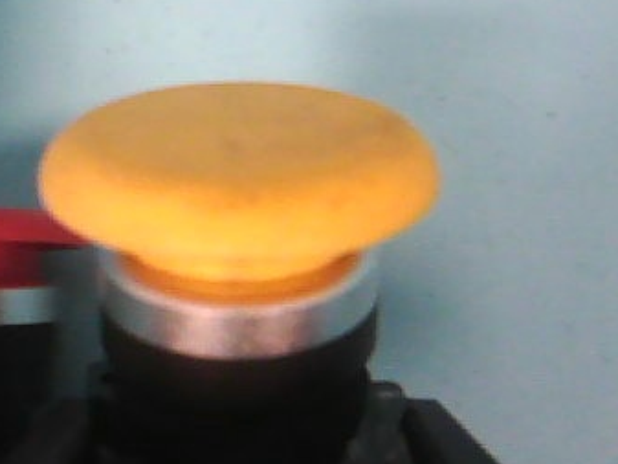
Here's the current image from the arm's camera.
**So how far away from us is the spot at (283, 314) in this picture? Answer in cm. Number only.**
9.4

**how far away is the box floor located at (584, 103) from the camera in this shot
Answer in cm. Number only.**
17.4

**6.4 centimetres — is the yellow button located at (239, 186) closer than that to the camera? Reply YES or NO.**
NO

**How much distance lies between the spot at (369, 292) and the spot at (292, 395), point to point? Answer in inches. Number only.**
0.6

